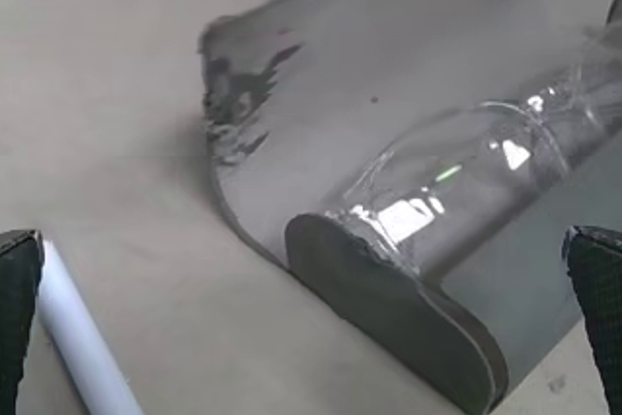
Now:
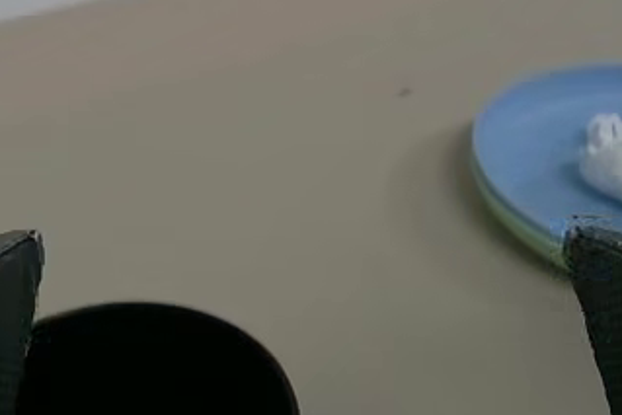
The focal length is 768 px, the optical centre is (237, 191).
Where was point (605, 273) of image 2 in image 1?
on the gripper
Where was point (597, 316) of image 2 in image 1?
on the gripper
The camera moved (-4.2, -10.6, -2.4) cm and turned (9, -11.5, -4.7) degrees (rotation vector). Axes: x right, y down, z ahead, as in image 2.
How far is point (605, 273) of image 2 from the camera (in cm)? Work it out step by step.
Same point in image 1: it moves with the camera, so can't triangulate
Depth by eye ≈ 9.3 cm
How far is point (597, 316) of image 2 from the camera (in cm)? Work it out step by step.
Same point in image 1: it moves with the camera, so can't triangulate
Depth by eye ≈ 9.6 cm
